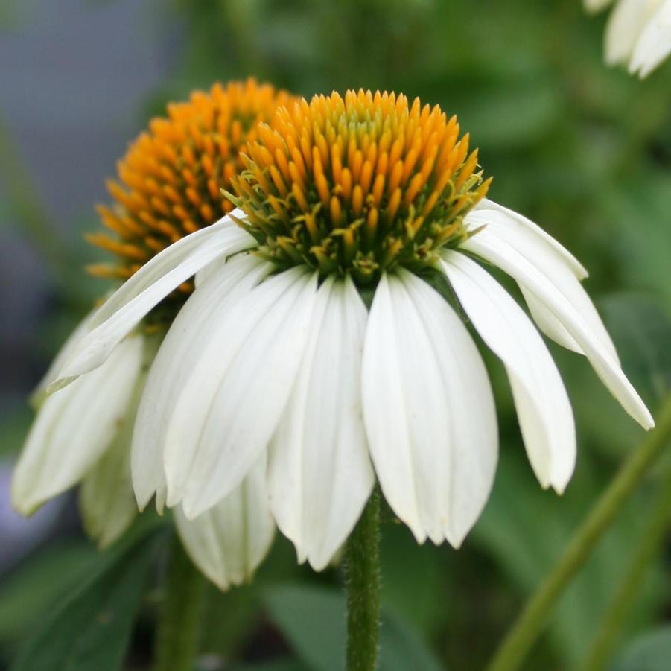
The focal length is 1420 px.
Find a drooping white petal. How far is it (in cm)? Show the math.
Position in the image: (324, 433)
Edges: (313, 567), (339, 281)
Size in pixels = sqrt((339 - 313)^2 + (567 - 281)^2) = 287 px
Physical size: about 3.5 cm
Depth = focal length * physical size / size in pixels = 1420 * 3.5 / 287 = 17.3 cm
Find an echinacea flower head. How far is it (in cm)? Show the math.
Position in the image: (354, 332)
Edges: (55, 386), (578, 265)
Size in pixels = sqrt((578 - 55)^2 + (386 - 265)^2) = 537 px
Physical size: about 6.9 cm
Depth = focal length * physical size / size in pixels = 1420 * 6.9 / 537 = 18.2 cm
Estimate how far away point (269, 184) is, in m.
0.20
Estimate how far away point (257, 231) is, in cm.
19.9
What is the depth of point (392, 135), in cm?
20.8
